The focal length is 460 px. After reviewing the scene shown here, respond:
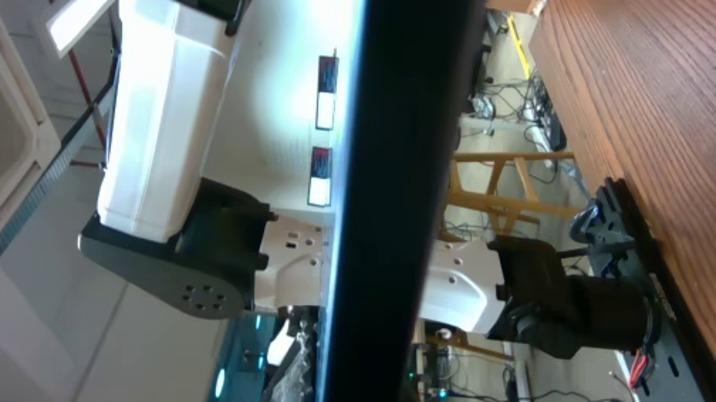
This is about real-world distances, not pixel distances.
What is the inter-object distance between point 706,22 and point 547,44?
0.324 meters

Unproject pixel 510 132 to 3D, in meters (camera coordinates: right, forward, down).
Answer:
(1.020, 3.078, -0.457)

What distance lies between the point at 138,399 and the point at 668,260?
4010 mm

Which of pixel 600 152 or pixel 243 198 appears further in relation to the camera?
pixel 600 152

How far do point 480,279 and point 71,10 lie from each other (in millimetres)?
2578

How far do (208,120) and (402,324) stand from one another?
23.8 cm

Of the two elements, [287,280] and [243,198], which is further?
[243,198]

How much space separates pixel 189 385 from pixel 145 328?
597 mm

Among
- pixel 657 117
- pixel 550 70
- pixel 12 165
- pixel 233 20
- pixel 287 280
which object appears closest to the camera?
pixel 233 20

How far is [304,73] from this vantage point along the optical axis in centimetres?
356.4

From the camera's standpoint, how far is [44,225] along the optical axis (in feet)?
10.492

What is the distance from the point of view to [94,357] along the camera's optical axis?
3.638m

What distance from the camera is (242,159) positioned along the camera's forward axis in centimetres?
404.8

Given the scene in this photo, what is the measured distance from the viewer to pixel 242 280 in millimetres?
341

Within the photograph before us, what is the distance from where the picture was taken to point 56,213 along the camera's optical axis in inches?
129.75

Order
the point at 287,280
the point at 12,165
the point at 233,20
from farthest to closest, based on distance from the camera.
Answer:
1. the point at 12,165
2. the point at 287,280
3. the point at 233,20

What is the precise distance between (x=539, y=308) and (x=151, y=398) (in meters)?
3.948

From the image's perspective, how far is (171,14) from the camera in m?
0.219

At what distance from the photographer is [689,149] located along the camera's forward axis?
39.8 centimetres

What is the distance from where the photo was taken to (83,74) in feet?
10.843

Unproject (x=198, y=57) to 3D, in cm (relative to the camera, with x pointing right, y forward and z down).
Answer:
(-8.2, 23.4, -7.4)

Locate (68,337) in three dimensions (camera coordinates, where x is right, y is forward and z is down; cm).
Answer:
(-223.1, 353.6, 105.2)

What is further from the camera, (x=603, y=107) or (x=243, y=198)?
(x=603, y=107)
